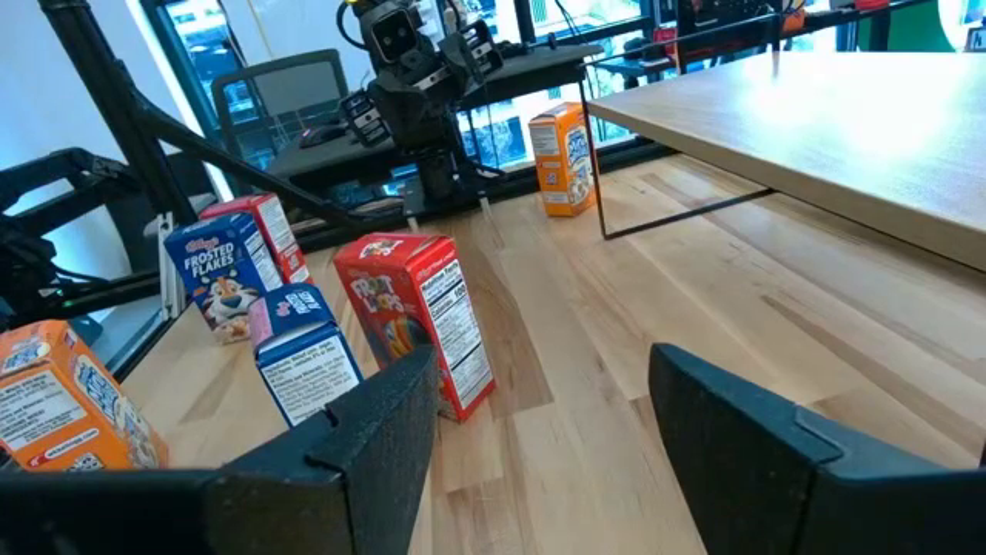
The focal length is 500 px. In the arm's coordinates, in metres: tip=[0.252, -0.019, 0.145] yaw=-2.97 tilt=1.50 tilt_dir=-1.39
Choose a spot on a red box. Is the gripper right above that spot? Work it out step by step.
Red box: at (398, 269)
Spot straight below the gripper: below the image
Gap right in the image ~ -0.081 m
Gap up in the image ~ 0.173 m
Image right, in the arm's axes = (cos(yaw), sin(yaw)) = (cos(-2.97), sin(-2.97)) = (-0.985, -0.171)
Image up, in the arm's axes = (-sin(yaw), cos(yaw)) = (0.171, -0.985)
Move = gap right * image right + gap up * image up = -0.081 * (-0.985, -0.171) + 0.173 * (0.171, -0.985) = (0.109, -0.157) m
New position = tip + move = (0.252, -0.019) + (0.109, -0.157) = (0.361, -0.176) m
Length of the move = sqrt(0.109**2 + (-0.157)**2) = 0.191 m
Lined up (within 0.02 m)? 0.191 >= 0.02, so no
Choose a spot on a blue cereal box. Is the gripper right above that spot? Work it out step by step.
Blue cereal box: at (310, 372)
Spot straight below the gripper: below the image
Gap right in the image ~ -0.117 m
Gap up in the image ~ 0.105 m
Image right, in the arm's axes = (cos(yaw), sin(yaw)) = (cos(-2.97), sin(-2.97)) = (-0.985, -0.171)
Image up, in the arm's axes = (-sin(yaw), cos(yaw)) = (0.171, -0.985)
Move = gap right * image right + gap up * image up = -0.117 * (-0.985, -0.171) + 0.105 * (0.171, -0.985) = (0.133, -0.083) m
New position = tip + move = (0.252, -0.019) + (0.133, -0.083) = (0.385, -0.102) m
Length of the move = sqrt(0.133**2 + (-0.083)**2) = 0.157 m
Lined up (within 0.02 m)? 0.157 >= 0.02, so no
